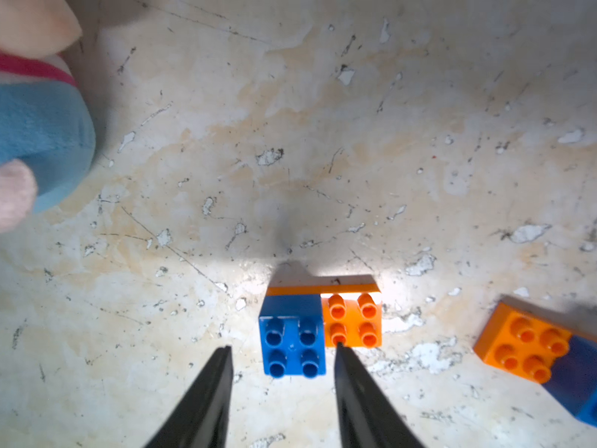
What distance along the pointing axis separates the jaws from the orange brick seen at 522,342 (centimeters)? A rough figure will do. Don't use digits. Three centimetres.
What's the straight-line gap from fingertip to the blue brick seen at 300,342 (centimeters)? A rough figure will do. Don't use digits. Two centimetres.
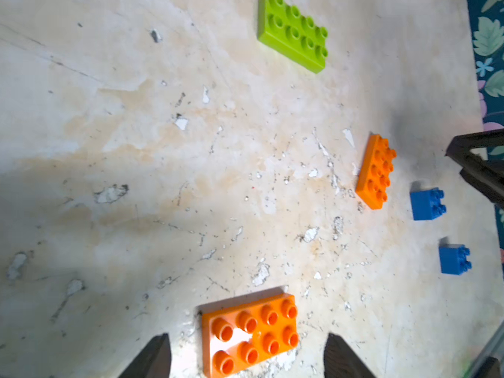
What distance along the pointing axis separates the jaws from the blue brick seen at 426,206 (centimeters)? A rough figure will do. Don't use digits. Twenty centimetres.
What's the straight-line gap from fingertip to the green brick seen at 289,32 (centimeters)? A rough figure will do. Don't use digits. Nineteen centimetres.
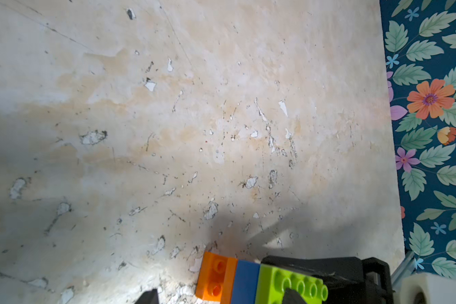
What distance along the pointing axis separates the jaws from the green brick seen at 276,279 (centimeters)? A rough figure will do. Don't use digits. Three centimetres.
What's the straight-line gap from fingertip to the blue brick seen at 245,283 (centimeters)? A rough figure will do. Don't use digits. Six centimetres.
